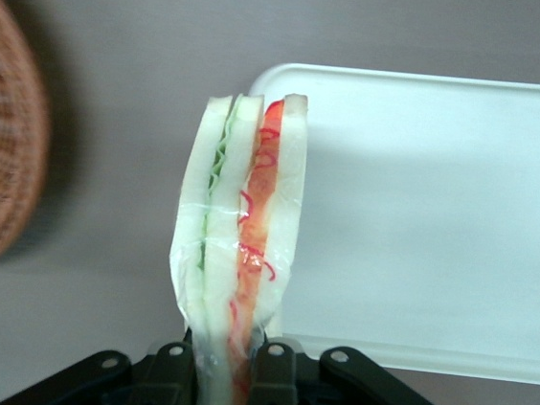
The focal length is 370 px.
Give the pixel coordinates of a sandwich.
(236, 254)
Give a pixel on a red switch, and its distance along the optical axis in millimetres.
I don't see any red switch in this image.
What depth does the camera see point (507, 259) at? Give it in millimetres.
Point (507, 259) sits 328 millimeters from the camera.
